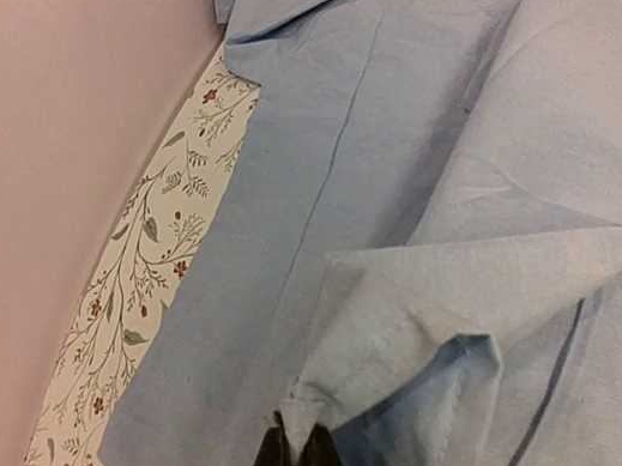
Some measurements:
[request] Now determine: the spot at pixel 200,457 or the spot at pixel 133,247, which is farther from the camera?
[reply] spot at pixel 133,247
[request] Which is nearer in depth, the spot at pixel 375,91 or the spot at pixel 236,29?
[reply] spot at pixel 375,91
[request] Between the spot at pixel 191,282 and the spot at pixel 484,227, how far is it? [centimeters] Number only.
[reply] 21.7
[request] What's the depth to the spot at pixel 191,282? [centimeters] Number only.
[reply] 30.2
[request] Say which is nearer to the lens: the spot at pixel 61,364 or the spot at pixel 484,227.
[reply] spot at pixel 484,227
